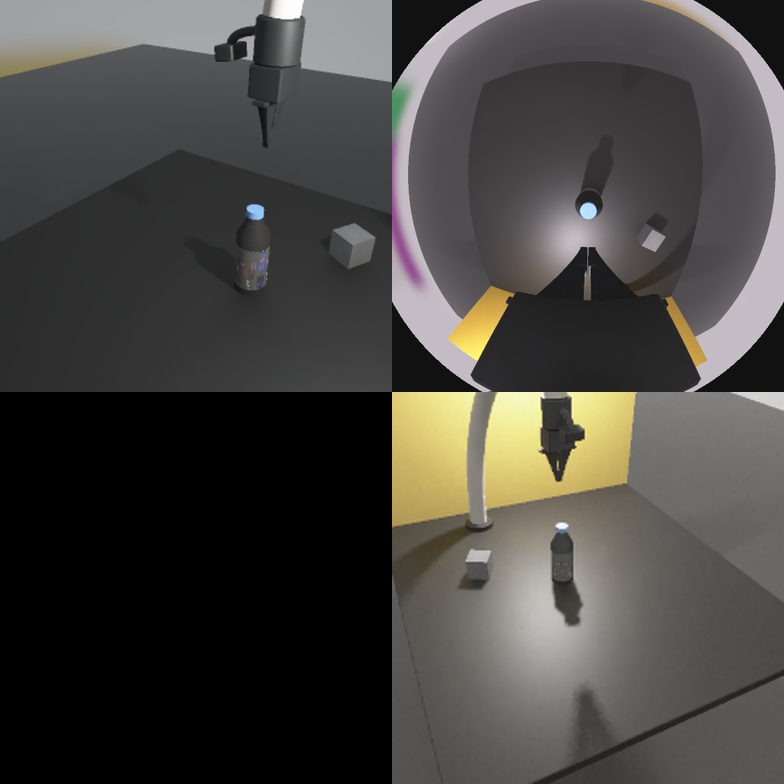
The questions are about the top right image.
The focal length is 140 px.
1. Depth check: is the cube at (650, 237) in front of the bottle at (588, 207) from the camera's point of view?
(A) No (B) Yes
A
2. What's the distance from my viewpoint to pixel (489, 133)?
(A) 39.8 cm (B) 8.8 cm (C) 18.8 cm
A
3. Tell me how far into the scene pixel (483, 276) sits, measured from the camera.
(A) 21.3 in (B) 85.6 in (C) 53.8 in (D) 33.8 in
C
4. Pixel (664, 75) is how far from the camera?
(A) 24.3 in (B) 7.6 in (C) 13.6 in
C
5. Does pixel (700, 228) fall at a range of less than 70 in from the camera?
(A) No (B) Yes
B
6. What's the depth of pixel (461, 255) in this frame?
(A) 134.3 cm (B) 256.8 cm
A
